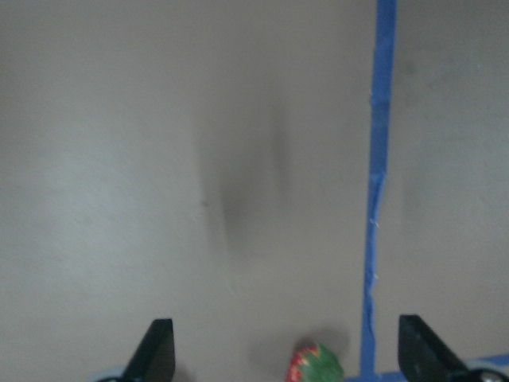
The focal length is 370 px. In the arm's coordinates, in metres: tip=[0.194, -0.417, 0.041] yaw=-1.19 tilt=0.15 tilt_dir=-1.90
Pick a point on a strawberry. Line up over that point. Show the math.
Strawberry: at (313, 364)
Where the gripper would land: (265, 269)
Gap right in the image: about 0.027 m
Gap up in the image: about -0.057 m
Image right, in the arm's axes = (cos(yaw), sin(yaw)) = (cos(-1.19), sin(-1.19)) = (0.372, -0.928)
Image up, in the arm's axes = (-sin(yaw), cos(yaw)) = (0.928, 0.372)
Move = gap right * image right + gap up * image up = 0.027 * (0.372, -0.928) + (-0.057) * (0.928, 0.372) = (-0.043, -0.046) m
New position = tip + move = (0.194, -0.417) + (-0.043, -0.046) = (0.151, -0.463) m
Length of the move = sqrt((-0.043)^2 + (-0.046)^2) = 0.063 m
Lined up before the move (within 0.02 m)? 0.063 >= 0.02, so no
